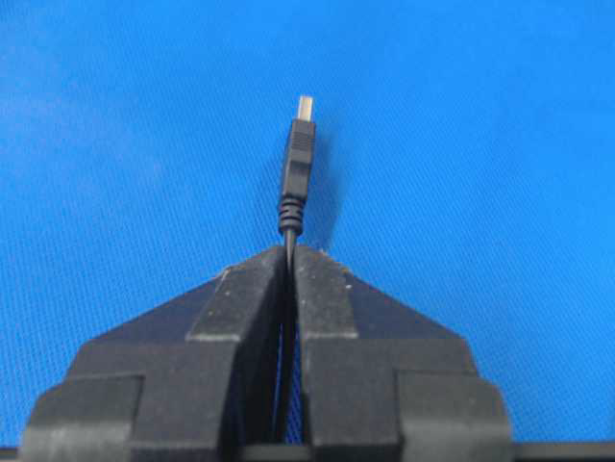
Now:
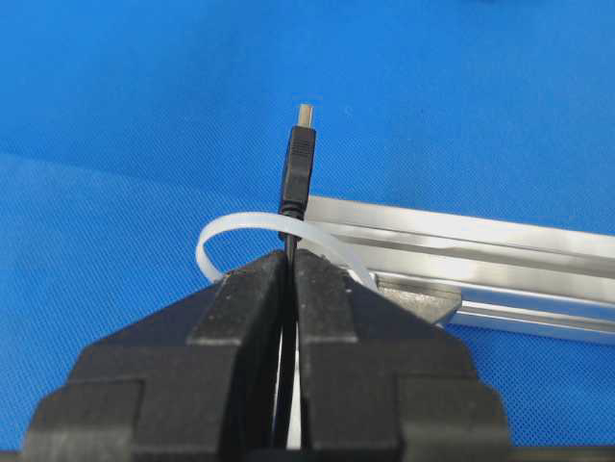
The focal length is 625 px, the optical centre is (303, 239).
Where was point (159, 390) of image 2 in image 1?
on the gripper
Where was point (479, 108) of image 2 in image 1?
out of view
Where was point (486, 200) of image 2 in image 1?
out of view
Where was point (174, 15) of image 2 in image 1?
out of view
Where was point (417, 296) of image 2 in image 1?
out of view
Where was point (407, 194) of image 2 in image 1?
out of view
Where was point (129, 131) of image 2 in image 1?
out of view
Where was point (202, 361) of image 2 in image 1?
on the gripper
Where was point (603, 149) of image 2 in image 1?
out of view
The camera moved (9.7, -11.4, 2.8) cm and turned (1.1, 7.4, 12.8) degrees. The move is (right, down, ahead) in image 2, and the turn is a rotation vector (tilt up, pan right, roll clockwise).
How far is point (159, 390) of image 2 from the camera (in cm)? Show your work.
Same point in image 1: it moves with the camera, so can't triangulate
Depth ≈ 7.2 cm
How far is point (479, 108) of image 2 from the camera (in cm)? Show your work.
Same point in image 1: out of view, so can't triangulate
Depth ≈ 25.3 cm
